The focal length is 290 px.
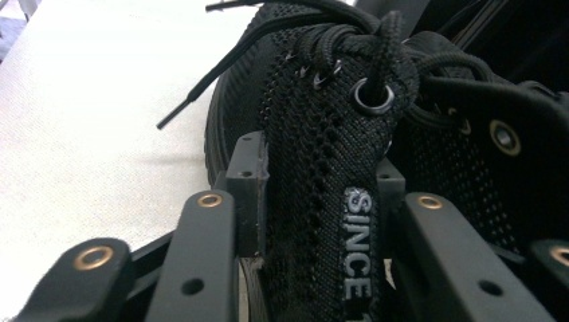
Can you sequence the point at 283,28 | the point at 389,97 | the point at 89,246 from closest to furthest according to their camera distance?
1. the point at 89,246
2. the point at 389,97
3. the point at 283,28

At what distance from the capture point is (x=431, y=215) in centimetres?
6.5

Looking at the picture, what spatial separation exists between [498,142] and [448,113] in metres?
0.018

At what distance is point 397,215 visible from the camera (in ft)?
0.238

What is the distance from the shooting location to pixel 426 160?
0.363 feet

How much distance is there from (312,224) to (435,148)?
0.195 ft

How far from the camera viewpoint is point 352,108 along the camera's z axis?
0.080 metres

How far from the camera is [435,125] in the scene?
4.01 inches

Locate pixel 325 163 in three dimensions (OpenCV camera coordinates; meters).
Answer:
(0.011, 0.001, 0.079)

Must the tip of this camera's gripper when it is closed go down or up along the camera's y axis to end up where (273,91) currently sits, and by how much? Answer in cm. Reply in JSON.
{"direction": "up", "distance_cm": 3.1}

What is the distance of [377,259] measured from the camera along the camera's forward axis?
0.071 meters

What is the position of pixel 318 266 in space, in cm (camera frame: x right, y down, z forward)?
(0.9, 2.7, 7.4)

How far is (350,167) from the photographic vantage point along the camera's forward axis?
76 millimetres

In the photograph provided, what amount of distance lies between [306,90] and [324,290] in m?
0.057

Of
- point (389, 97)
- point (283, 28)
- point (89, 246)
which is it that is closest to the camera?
point (89, 246)

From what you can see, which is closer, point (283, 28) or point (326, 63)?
point (326, 63)

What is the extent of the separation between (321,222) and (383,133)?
2.9 centimetres

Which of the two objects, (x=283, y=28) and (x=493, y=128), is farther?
(x=283, y=28)

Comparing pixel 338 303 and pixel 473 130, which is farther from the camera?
pixel 473 130

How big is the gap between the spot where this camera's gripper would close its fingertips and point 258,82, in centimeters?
4.3

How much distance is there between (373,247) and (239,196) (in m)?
0.036

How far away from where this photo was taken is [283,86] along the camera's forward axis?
10.1cm

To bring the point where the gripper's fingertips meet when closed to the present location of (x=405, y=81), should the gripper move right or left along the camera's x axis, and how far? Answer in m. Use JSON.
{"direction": "right", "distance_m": 0.024}

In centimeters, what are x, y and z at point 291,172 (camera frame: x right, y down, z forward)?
(0.3, 0.4, 8.7)

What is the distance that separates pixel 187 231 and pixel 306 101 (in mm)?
52

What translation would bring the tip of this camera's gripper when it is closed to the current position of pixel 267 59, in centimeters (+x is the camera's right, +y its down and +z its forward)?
(-1.7, -4.6, 0.2)

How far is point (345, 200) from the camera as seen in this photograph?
0.074 m
